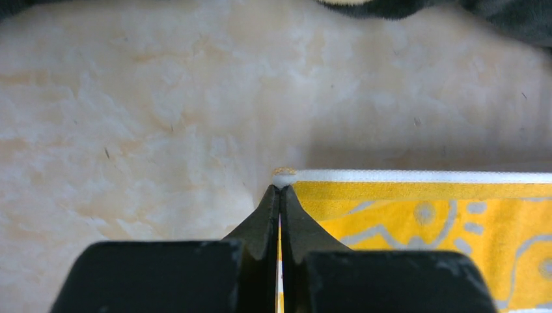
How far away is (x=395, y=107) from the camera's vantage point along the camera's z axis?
0.801 ft

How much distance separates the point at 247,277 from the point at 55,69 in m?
0.262

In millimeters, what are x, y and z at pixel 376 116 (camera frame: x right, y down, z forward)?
(83, -35, 244)

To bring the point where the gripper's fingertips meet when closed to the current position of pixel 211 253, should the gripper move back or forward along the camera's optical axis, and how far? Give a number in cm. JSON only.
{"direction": "back", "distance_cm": 11.7}

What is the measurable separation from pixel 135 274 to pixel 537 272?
1.211ft

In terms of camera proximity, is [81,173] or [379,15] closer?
[379,15]

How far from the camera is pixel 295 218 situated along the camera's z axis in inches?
3.88

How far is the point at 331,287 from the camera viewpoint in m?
0.033

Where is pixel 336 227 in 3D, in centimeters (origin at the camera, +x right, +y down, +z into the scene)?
(4.5, 5.8, 23.0)

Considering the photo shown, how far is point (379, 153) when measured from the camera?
24.7cm

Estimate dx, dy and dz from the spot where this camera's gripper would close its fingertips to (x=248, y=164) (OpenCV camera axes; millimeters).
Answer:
(-27, -12, 89)

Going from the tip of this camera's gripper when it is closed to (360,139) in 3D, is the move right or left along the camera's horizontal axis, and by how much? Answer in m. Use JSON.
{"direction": "right", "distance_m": 0.069}

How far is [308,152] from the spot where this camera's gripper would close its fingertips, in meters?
0.098

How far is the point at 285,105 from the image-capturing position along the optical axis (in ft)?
0.774

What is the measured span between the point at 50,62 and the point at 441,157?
33.5cm

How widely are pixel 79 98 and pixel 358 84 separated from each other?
0.227 meters

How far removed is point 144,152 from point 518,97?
333 mm

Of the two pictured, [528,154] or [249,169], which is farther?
[528,154]

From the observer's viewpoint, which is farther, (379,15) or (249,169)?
(249,169)

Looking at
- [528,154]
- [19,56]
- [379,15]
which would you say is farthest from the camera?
[528,154]

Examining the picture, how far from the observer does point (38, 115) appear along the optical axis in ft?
0.719

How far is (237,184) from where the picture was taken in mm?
239

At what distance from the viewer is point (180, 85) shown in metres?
0.226

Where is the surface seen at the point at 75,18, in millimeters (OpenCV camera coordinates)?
(-158, -106, 214)

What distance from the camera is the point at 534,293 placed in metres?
0.271

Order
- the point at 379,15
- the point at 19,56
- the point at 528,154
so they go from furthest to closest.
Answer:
the point at 528,154, the point at 19,56, the point at 379,15

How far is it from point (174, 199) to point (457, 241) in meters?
0.255
